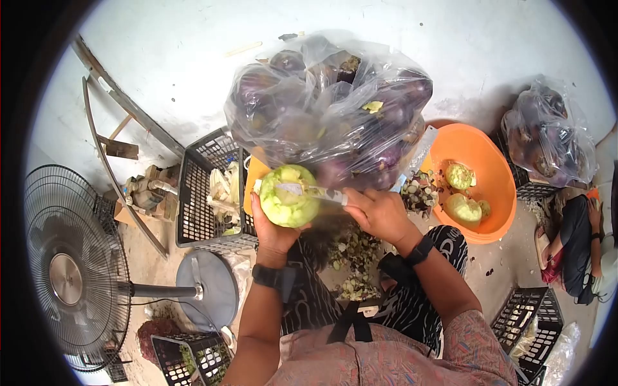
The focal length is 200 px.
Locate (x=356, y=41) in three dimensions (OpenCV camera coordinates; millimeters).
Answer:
(60, -327, 295)

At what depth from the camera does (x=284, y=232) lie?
0.359 m

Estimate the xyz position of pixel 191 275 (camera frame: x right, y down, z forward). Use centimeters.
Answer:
(-63.6, 33.6, 72.6)

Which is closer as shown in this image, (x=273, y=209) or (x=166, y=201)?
(x=273, y=209)

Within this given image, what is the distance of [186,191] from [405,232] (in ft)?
2.742

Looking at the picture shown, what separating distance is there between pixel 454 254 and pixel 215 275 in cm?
90.6

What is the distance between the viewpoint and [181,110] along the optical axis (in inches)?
26.09

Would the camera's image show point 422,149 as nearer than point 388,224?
No

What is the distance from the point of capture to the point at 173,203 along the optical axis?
0.896 meters

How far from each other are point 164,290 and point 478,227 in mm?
1307

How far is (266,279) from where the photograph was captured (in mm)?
321

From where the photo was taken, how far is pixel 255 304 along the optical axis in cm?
30.0

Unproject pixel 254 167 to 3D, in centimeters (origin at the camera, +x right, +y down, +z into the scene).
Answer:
(-23.3, -12.0, 60.5)

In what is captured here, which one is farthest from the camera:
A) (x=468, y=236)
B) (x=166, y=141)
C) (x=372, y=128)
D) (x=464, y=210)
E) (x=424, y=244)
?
(x=166, y=141)

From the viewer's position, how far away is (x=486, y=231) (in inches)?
24.05

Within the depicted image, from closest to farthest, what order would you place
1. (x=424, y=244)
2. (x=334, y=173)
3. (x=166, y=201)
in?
(x=424, y=244)
(x=334, y=173)
(x=166, y=201)

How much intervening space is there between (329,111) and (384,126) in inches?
4.18

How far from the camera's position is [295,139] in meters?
0.338

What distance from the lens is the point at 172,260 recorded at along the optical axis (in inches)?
32.94

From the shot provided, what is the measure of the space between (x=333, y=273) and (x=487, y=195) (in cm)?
78.9

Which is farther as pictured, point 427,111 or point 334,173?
point 427,111

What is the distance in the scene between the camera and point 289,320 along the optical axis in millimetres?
361

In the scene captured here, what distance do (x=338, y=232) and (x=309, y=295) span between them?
0.456 m
